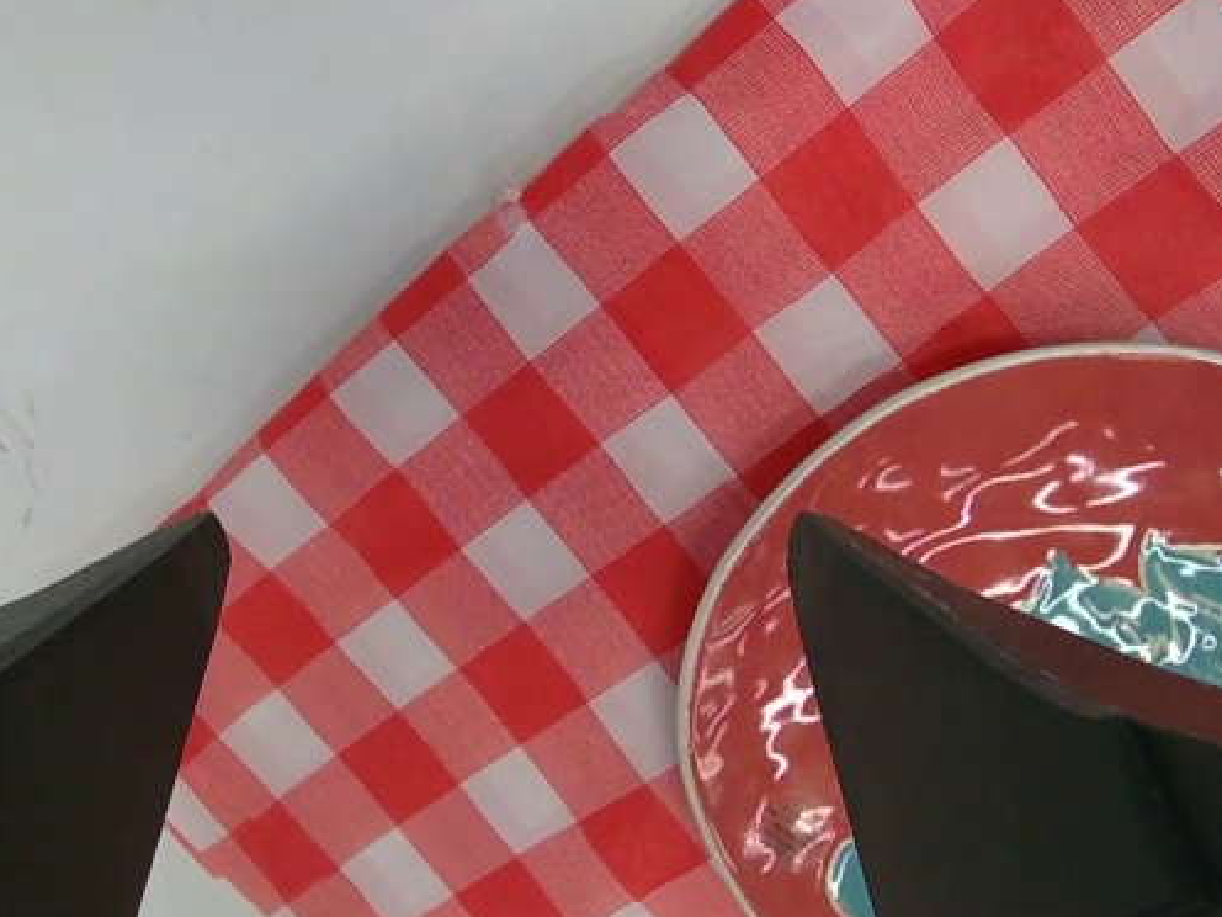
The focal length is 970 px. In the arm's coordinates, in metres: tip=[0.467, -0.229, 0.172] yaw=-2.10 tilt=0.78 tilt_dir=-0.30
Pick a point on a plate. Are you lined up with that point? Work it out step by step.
Plate: at (1102, 484)
Spot straight below the gripper: (615, 418)
Offset right in the picture ≈ 0.133 m
Offset up in the picture ≈ -0.014 m
Picture right, in the arm's axes = (cos(yaw), sin(yaw)) = (cos(-2.10), sin(-2.10)) = (-0.505, -0.863)
Picture up, in the arm's axes = (-sin(yaw), cos(yaw)) = (0.863, -0.505)
Move = offset right * picture right + offset up * picture up = 0.133 * (-0.505, -0.863) + (-0.014) * (0.863, -0.505) = (-0.079, -0.108) m
Target = tip + move = (0.467, -0.229) + (-0.079, -0.108) = (0.388, -0.337) m
Length of the move = sqrt((-0.079)^2 + (-0.108)^2) = 0.134 m
Lined up (within 0.02 m)? 0.134 >= 0.02, so no
